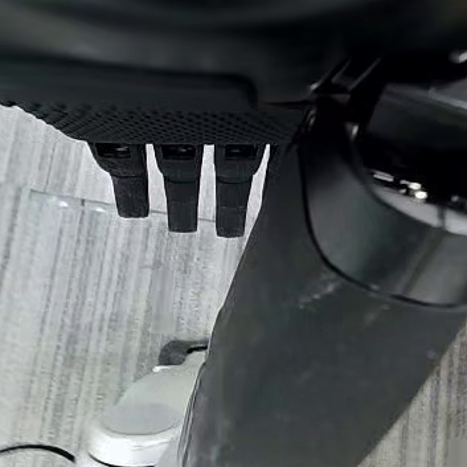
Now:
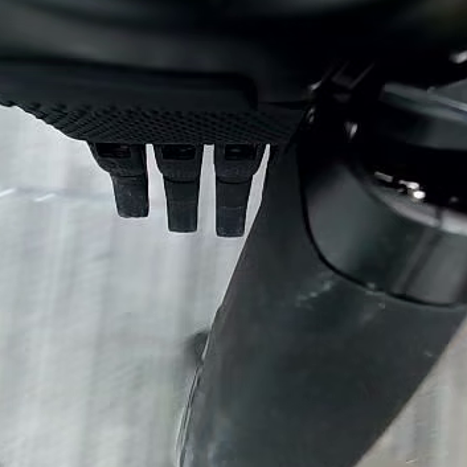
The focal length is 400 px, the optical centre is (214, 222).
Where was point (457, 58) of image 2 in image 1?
on the gripper
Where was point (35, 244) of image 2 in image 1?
[88, 253]
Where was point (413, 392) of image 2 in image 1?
on the gripper
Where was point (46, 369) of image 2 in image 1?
[94, 375]
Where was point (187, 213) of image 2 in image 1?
on the gripper
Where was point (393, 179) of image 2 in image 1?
on the gripper
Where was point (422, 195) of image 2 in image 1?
on the gripper
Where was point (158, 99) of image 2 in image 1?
on the gripper
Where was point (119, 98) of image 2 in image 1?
on the gripper
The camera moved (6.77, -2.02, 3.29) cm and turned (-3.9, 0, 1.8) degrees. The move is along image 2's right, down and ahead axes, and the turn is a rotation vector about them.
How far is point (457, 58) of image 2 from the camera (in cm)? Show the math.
Match in image 1: it moves with the camera, so can't triangulate
Depth ~ 5.3 cm
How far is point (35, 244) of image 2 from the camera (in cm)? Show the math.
Match in image 1: (88, 253)
Lens distortion: small
Corrected for the turn = (88, 253) rotated by (3.9, 0, -1.8) degrees = (89, 230)
Parallax in x = 89 - 35 = 54 px
Pixels from centre = 89 - 214 = -125 px
Depth = (focal length * move right - pixels from centre * move ahead) / parallax = (400 * 6.77 - (-125) * 3.29) / 54 = (2708 - (-411.25)) / 54 = 3119.25 / 54 = 57.8 cm
